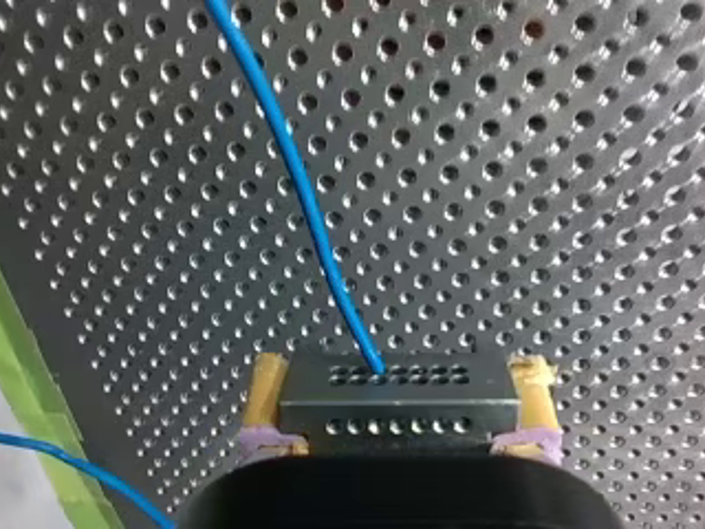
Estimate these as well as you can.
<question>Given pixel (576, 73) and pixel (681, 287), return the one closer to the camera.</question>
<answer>pixel (576, 73)</answer>
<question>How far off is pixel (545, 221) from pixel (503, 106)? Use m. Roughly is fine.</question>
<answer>0.06</answer>
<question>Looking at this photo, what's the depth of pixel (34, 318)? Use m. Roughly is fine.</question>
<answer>0.41</answer>
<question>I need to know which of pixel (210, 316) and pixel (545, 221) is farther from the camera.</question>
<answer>pixel (210, 316)</answer>
